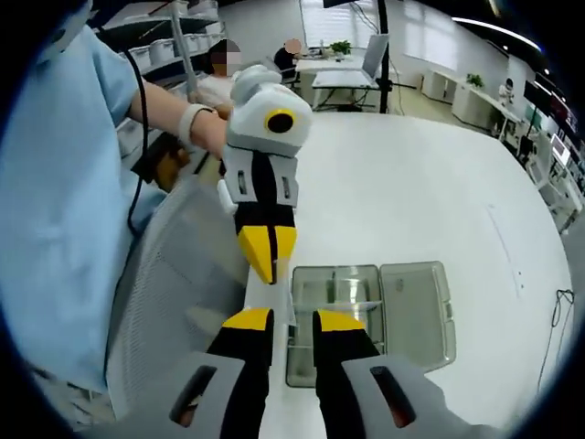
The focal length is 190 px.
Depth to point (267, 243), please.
~15.5 centimetres
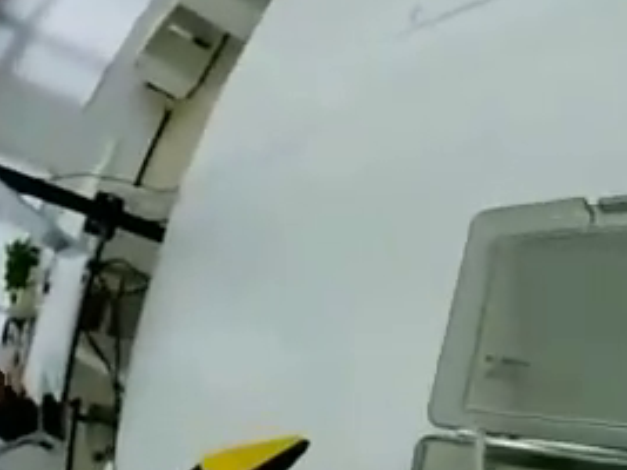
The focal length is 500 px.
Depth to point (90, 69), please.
~442.6 centimetres
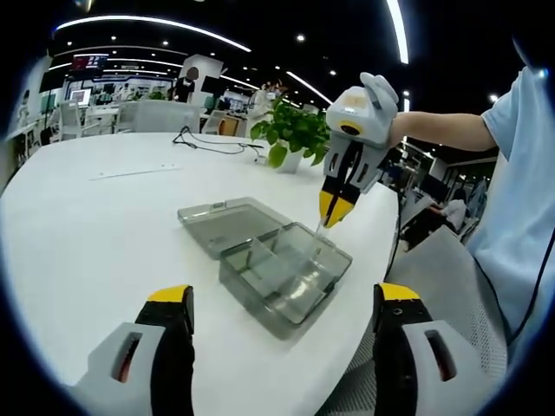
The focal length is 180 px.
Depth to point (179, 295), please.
~8.2 centimetres
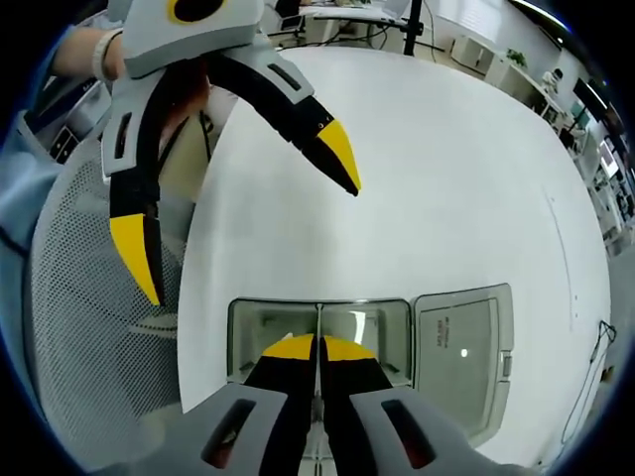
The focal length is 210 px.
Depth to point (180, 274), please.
~19.0 centimetres
